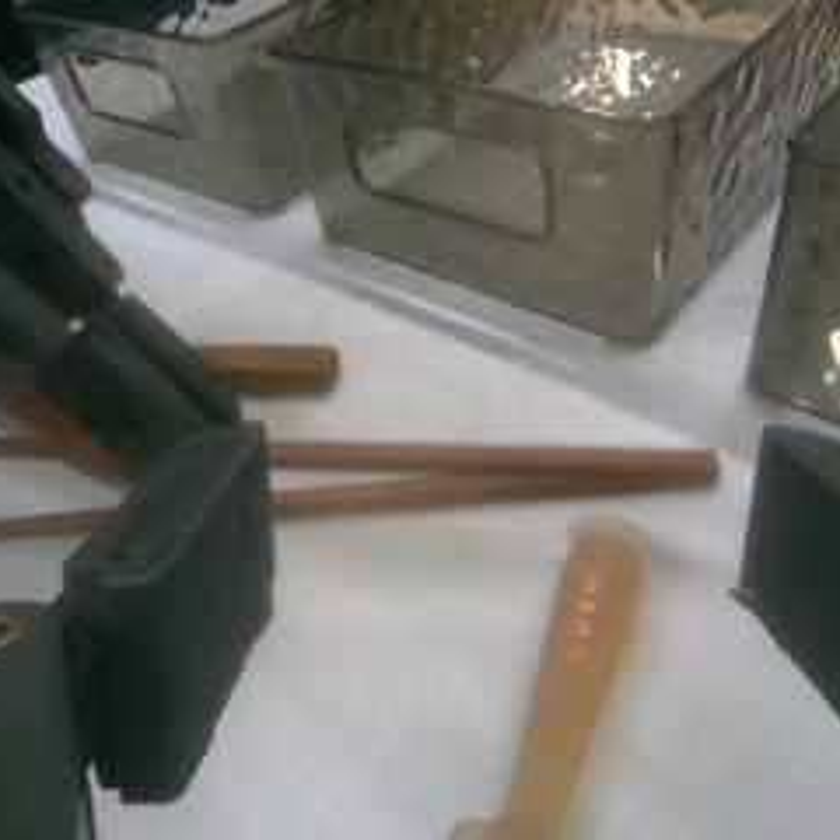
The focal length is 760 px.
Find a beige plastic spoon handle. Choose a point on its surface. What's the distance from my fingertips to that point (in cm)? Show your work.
Where the fingertips would meet: pixel (500, 464), depth ≈ 11.2 cm
Beige plastic spoon handle: pixel (593, 596), depth ≈ 17.7 cm
Forward = object depth - fingertip depth = 17.7 - 11.2 = 6.5 cm
Right of the fingertips ≈ 2.7 cm
Down from the fingertips ≈ 3.5 cm
Straight-line distance = √(forward² + right² + down²) = √(6.5² + 2.7² + 3.5²) = 7.9 cm
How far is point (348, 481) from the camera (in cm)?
22.3
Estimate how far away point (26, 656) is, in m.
0.060
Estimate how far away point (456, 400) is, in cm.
24.0
